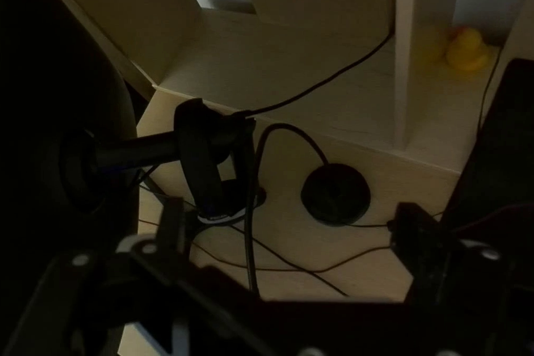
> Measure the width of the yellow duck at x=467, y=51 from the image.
7.1 centimeters
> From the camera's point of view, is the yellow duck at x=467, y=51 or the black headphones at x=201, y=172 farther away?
The yellow duck
